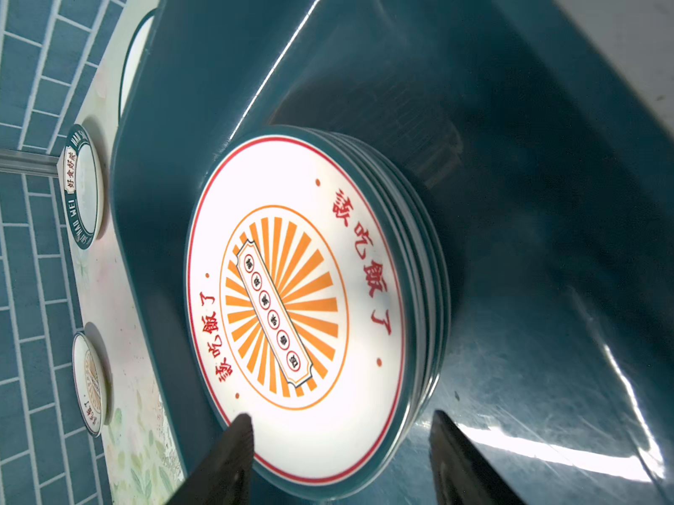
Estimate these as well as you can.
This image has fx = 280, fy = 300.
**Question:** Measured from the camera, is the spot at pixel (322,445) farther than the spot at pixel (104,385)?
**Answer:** nope

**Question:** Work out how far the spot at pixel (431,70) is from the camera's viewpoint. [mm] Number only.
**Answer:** 144

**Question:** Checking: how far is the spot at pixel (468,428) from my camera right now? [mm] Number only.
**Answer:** 142

